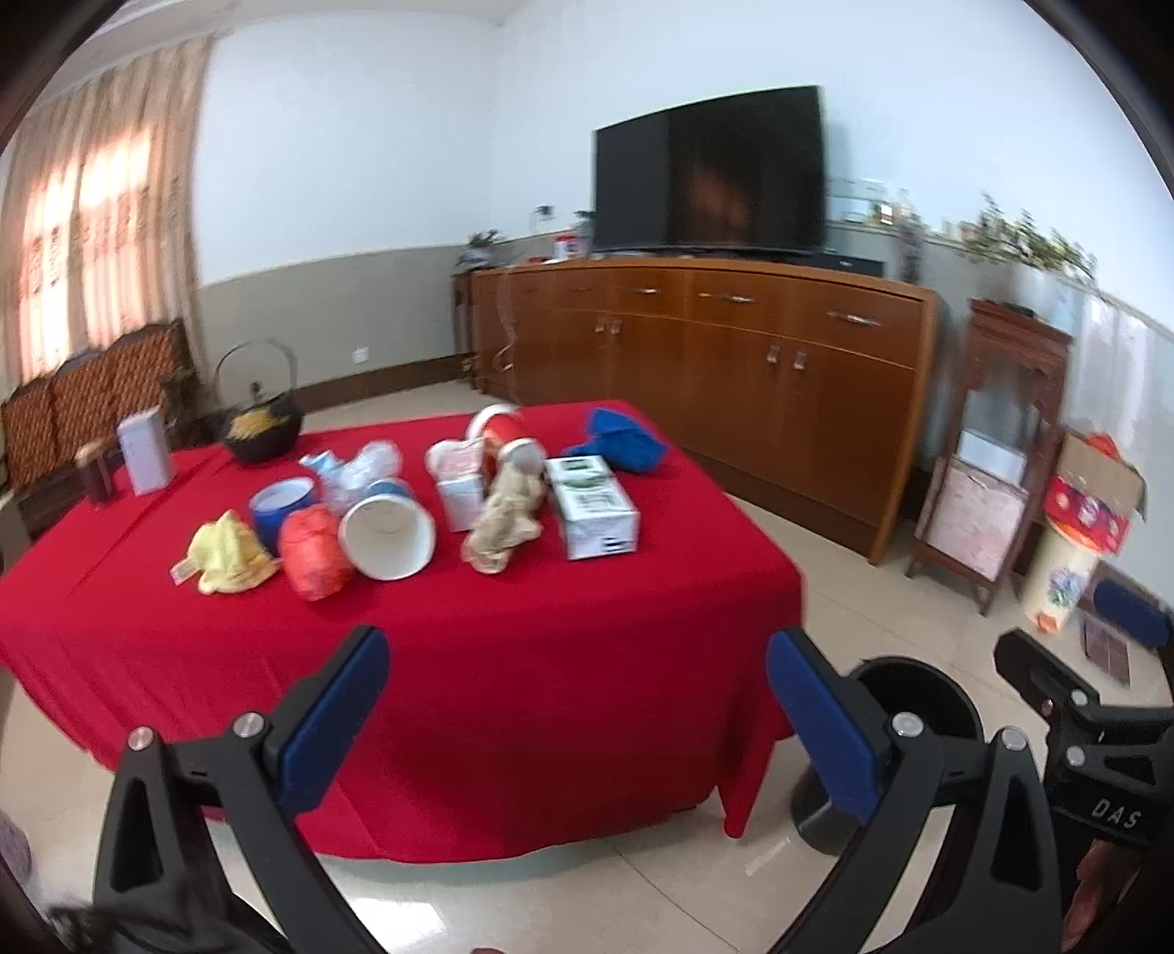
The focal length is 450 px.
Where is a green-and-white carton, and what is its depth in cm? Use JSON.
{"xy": [591, 505], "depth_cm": 36.0}
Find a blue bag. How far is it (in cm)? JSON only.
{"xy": [616, 439], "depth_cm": 48.6}
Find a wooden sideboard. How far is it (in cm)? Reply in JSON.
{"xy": [704, 366], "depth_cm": 136.8}
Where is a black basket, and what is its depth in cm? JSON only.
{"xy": [261, 430], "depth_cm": 54.6}
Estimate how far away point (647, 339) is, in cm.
151.3
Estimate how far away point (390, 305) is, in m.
2.518
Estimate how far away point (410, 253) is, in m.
2.434
